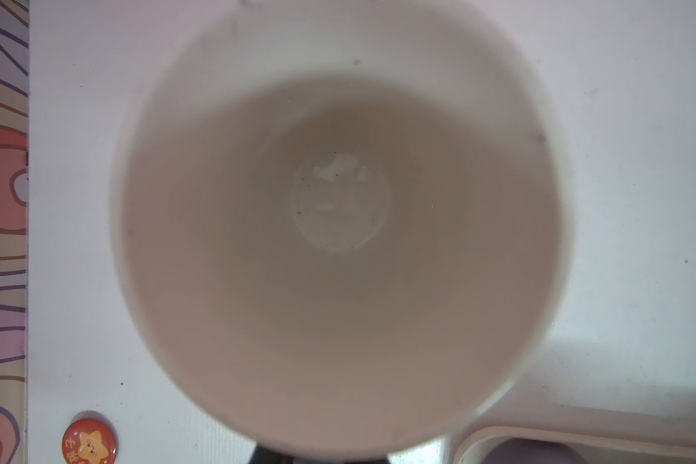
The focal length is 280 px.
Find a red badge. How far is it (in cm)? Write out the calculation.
Position in the image: (90, 442)
Opposite edges: (62, 447), (116, 447)
Span in the image = 116 - 62 = 54 px
Real span ≈ 5.0 cm
Distance from the camera = focal length * real span / span in the image = 280 * 5.0 / 54 = 25.9 cm
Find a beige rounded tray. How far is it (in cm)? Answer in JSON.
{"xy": [630, 463], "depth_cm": 19.6}
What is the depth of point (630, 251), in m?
0.193
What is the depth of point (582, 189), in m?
0.195
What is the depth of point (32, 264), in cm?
25.1
